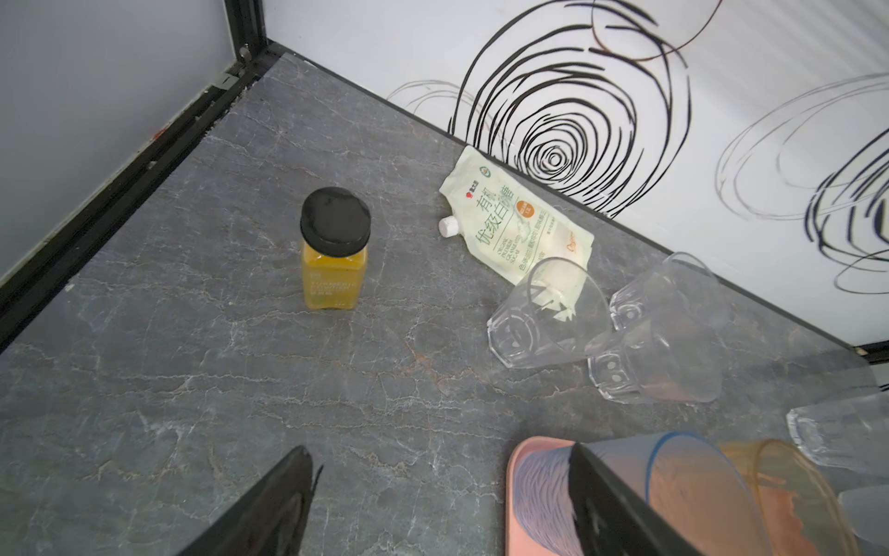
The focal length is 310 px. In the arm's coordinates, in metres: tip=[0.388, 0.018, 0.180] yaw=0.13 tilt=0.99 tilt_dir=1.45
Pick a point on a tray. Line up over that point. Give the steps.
Tray: at (516, 482)
Spot straight below the gripper: (357, 459)
Offset right in the picture ≈ 0.130 m
Offset up in the picture ≈ -0.017 m
Picture right, in the arm's axes = (cos(yaw), sin(yaw)) = (cos(0.13), sin(0.13)) = (0.992, 0.130)
Picture up, in the arm's axes = (-sin(yaw), cos(yaw)) = (-0.130, 0.992)
Move = offset right × picture right + offset up × picture up = 0.130 × (0.992, 0.130) + (-0.017) × (-0.130, 0.992) = (0.131, 0.000) m
New position = tip + move = (0.388, 0.018) + (0.131, 0.000) = (0.519, 0.018) m
Distance to move = √(0.131² + 0.000²) = 0.131 m
Lined up to begin with (within 0.02 m)? 0.131 ≥ 0.02, so no
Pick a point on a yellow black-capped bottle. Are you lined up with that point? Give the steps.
Yellow black-capped bottle: at (334, 250)
Spot straight below the gripper: (357, 459)
Offset right in the picture ≈ -0.040 m
Offset up in the picture ≈ 0.108 m
Picture right, in the arm's axes = (cos(yaw), sin(yaw)) = (cos(0.13), sin(0.13)) = (0.992, 0.130)
Picture up, in the arm's axes = (-sin(yaw), cos(yaw)) = (-0.130, 0.992)
Move = offset right × picture right + offset up × picture up = -0.040 × (0.992, 0.130) + 0.108 × (-0.130, 0.992) = (-0.054, 0.102) m
New position = tip + move = (0.388, 0.018) + (-0.054, 0.102) = (0.334, 0.120) m
Distance to move = √((-0.054)² + 0.102²) = 0.115 m
Lined up (within 0.02 m)? 0.115 ≥ 0.02, so no
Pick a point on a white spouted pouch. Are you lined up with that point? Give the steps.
White spouted pouch: at (514, 226)
Spot straight below the gripper: (357, 459)
Offset right in the picture ≈ 0.160 m
Offset up in the picture ≈ 0.236 m
Picture right, in the arm's axes = (cos(yaw), sin(yaw)) = (cos(0.13), sin(0.13)) = (0.992, 0.130)
Picture up, in the arm's axes = (-sin(yaw), cos(yaw)) = (-0.130, 0.992)
Move = offset right × picture right + offset up × picture up = 0.160 × (0.992, 0.130) + 0.236 × (-0.130, 0.992) = (0.128, 0.255) m
New position = tip + move = (0.388, 0.018) + (0.128, 0.255) = (0.516, 0.273) m
Distance to move = √(0.128² + 0.255²) = 0.285 m
Lined up (within 0.02 m)? 0.285 ≥ 0.02, so no
